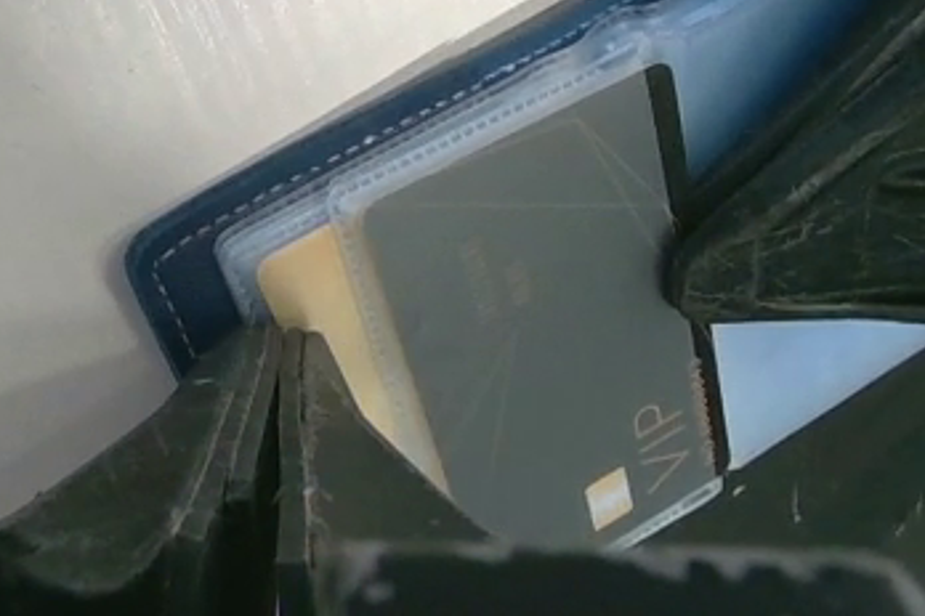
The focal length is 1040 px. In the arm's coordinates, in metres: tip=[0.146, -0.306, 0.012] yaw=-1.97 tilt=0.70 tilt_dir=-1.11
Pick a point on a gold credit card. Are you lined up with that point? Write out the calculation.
Gold credit card: at (301, 290)
Spot straight below the gripper: (260, 325)
Error right in the image ~ 0.006 m
Error up in the image ~ 0.006 m
Image right, in the arm's axes = (cos(yaw), sin(yaw)) = (cos(-1.97), sin(-1.97)) = (-0.389, -0.921)
Image up, in the arm's axes = (-sin(yaw), cos(yaw)) = (0.921, -0.389)
Move = error right * image right + error up * image up = 0.006 * (-0.389, -0.921) + 0.006 * (0.921, -0.389) = (0.003, -0.008) m
New position = tip + move = (0.146, -0.306) + (0.003, -0.008) = (0.149, -0.314) m
Length of the move = sqrt(0.003**2 + (-0.008)**2) = 0.009 m
Lined up (within 0.02 m)? 0.009 < 0.02, so yes
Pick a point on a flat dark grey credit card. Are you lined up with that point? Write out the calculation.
Flat dark grey credit card: at (554, 296)
Spot straight below the gripper: (260, 325)
Error right in the image ~ 0.050 m
Error up in the image ~ -0.003 m
Image right, in the arm's axes = (cos(yaw), sin(yaw)) = (cos(-1.97), sin(-1.97)) = (-0.389, -0.921)
Image up, in the arm's axes = (-sin(yaw), cos(yaw)) = (0.921, -0.389)
Move = error right * image right + error up * image up = 0.050 * (-0.389, -0.921) + (-0.003) * (0.921, -0.389) = (-0.022, -0.045) m
New position = tip + move = (0.146, -0.306) + (-0.022, -0.045) = (0.124, -0.351) m
Length of the move = sqrt((-0.022)**2 + (-0.045)**2) = 0.050 m
Lined up (within 0.02 m)? 0.050 >= 0.02, so no
